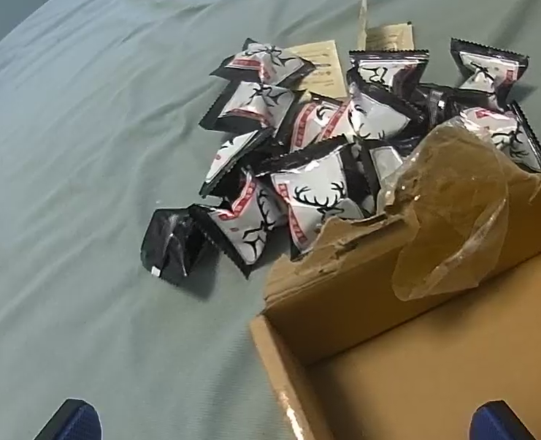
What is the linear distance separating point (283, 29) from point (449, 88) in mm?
196

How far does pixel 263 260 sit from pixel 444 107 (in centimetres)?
14.5

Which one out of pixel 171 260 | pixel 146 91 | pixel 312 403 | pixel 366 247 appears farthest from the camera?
pixel 146 91

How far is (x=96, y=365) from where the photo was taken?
0.262m

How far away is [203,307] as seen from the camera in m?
0.263

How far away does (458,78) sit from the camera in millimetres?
307

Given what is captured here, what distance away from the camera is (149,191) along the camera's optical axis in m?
0.333

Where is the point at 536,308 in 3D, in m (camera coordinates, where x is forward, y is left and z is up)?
(0.206, -0.141, -0.044)

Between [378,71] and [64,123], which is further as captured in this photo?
[64,123]

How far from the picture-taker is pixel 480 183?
17.0cm

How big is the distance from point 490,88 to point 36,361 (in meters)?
0.362

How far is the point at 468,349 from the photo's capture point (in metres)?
0.206

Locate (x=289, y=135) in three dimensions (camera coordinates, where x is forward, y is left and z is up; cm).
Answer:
(30.0, -1.2, 5.7)

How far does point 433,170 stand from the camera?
16.8cm

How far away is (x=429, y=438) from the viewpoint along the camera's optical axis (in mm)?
189

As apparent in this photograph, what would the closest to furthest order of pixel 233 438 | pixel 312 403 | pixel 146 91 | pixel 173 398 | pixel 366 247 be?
pixel 366 247
pixel 312 403
pixel 233 438
pixel 173 398
pixel 146 91

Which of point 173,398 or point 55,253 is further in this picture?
point 55,253

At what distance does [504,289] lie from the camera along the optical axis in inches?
8.55

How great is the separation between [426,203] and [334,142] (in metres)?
0.098

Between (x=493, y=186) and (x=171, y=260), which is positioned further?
(x=171, y=260)

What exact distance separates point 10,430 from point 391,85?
0.354 meters

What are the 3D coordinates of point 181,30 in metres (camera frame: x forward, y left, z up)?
(0.470, 0.100, 0.215)

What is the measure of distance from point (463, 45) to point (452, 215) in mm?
176
